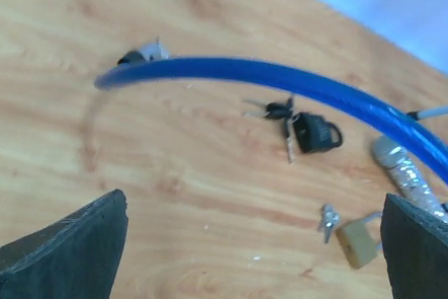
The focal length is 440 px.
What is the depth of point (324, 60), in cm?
73.5
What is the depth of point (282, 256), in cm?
51.5
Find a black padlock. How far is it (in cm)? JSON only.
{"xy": [317, 132], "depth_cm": 60.0}
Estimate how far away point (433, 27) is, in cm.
90.6
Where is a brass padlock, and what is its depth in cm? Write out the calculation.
Location: (357, 241)
Edge pixels: (356, 219), (370, 262)
Apparent size = √((370 − 356)² + (262 − 219)²) = 45 px
Physical size ≈ 5.8 cm
Depth = focal length × physical size ÷ apparent size = 440 × 5.8 ÷ 45 = 56.7 cm
